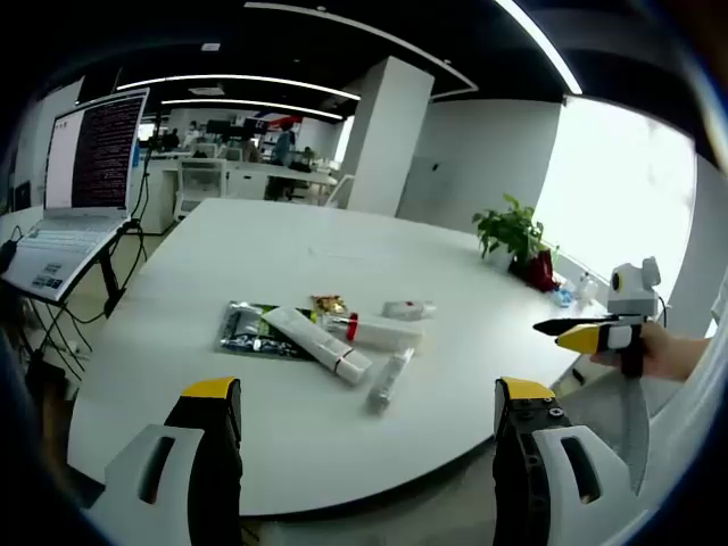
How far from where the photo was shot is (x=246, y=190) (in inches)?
81.96

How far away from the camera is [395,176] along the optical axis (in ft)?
10.080

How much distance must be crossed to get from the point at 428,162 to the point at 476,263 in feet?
9.923

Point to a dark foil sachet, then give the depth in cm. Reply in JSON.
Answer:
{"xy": [246, 330], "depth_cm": 33.4}

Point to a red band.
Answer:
(353, 327)

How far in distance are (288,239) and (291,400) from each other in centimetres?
54.6

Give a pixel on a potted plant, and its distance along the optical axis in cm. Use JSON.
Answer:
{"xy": [513, 232], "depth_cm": 92.8}

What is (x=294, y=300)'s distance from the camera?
1.462 ft

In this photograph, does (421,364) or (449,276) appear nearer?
(421,364)

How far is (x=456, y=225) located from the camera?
3062mm

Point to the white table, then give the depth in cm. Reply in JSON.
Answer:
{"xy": [228, 283], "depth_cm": 42.8}

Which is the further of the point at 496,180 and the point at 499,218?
the point at 496,180

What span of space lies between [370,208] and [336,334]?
2.954 m

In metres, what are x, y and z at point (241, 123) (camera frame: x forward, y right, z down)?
(3.874, -2.705, -3.180)

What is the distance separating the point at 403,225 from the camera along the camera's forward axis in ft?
4.219

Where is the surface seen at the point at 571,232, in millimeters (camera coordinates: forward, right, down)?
(1732, 2019, -398)

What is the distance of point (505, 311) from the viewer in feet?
2.104

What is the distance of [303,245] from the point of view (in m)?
0.700

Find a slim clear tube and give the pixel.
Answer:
(386, 381)

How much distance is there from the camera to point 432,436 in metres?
0.249

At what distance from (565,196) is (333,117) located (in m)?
5.643

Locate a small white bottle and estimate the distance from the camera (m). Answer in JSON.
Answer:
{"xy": [408, 308], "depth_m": 0.476}

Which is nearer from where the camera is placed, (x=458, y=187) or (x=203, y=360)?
(x=203, y=360)
